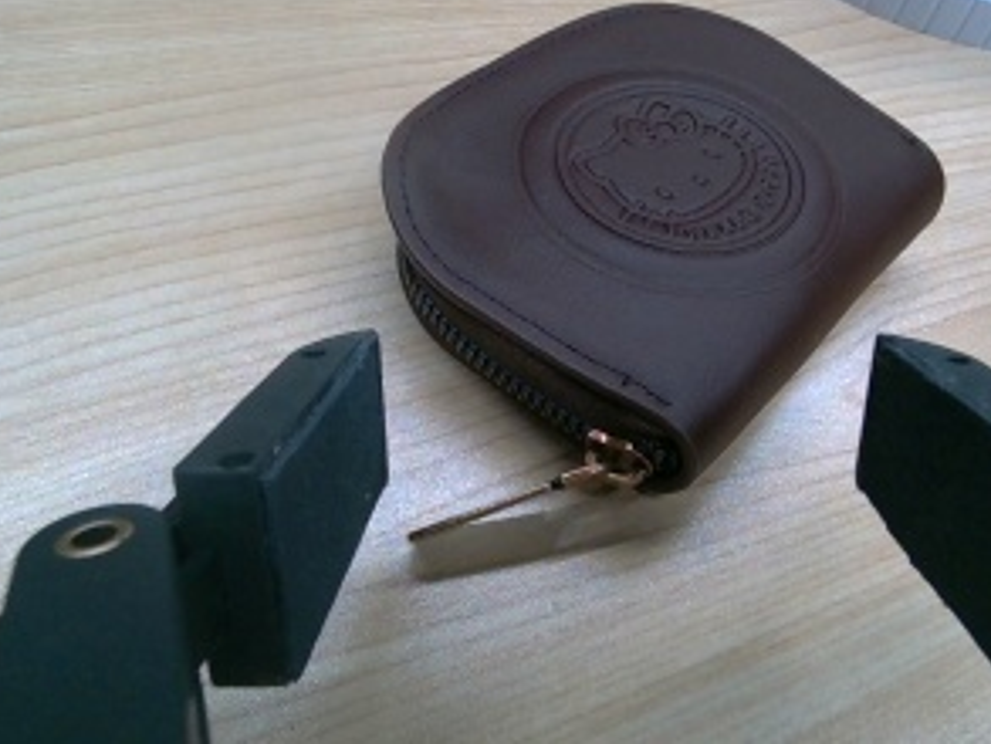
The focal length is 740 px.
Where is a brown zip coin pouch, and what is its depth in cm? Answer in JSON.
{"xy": [657, 194], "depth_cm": 13.8}
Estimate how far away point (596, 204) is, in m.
0.14
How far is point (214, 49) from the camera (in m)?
0.19
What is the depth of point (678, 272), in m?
0.13
